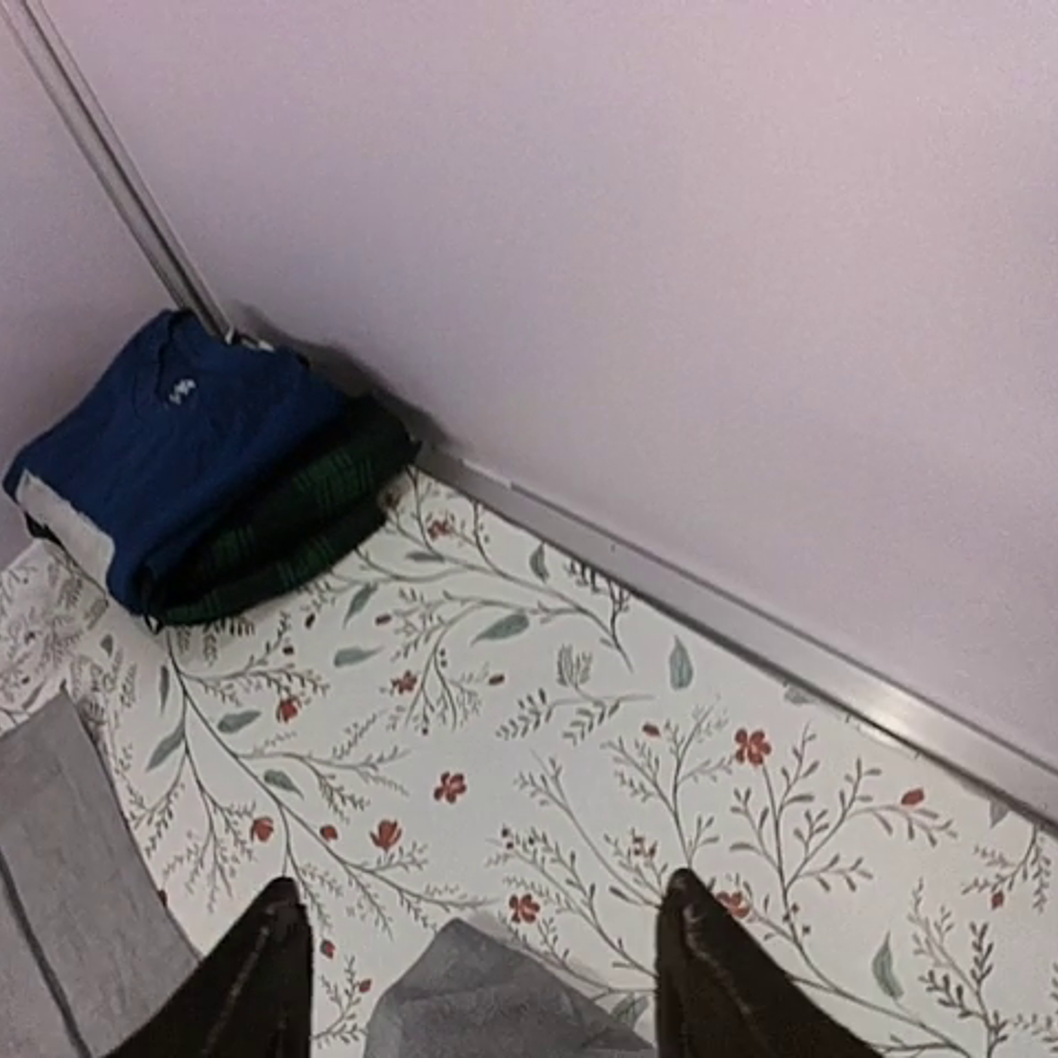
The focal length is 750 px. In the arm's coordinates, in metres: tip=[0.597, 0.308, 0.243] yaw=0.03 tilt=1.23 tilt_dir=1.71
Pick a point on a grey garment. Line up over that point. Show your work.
Grey garment: at (5, 931)
Where the gripper would land: (650, 1032)
Error right in the image ≈ -0.382 m
Error up in the image ≈ 0.045 m
Image right, in the arm's axes = (cos(yaw), sin(yaw)) = (cos(0.03), sin(0.03)) = (1.000, 0.030)
Image up, in the arm's axes = (-sin(yaw), cos(yaw)) = (-0.030, 1.000)
Move = error right * image right + error up * image up = -0.382 * (1.000, 0.030) + 0.045 * (-0.030, 1.000) = (-0.383, 0.034) m
Target = tip + move = (0.597, 0.308) + (-0.383, 0.034) = (0.214, 0.342) m
Length of the move = sqrt((-0.383)^2 + 0.034^2) = 0.385 m
Lined up before moving (within 0.02 m)? 0.385 >= 0.02, so no
